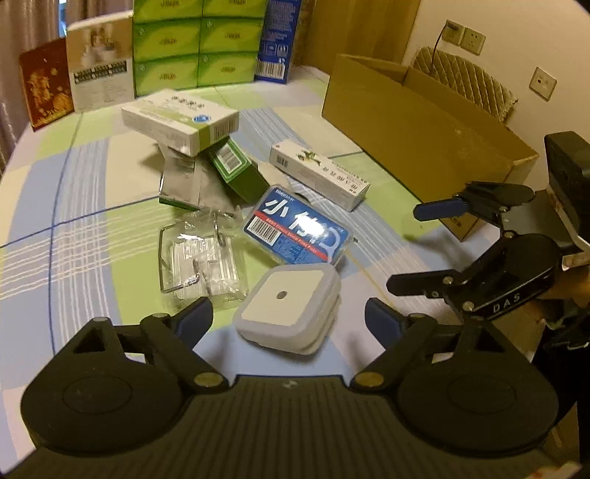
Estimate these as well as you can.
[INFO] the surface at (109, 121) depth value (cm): 37
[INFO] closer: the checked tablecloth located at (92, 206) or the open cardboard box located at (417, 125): checked tablecloth
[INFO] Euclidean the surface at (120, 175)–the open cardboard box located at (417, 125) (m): 0.38
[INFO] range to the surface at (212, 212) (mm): 240
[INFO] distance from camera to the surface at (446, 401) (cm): 5
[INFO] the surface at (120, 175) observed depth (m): 0.29
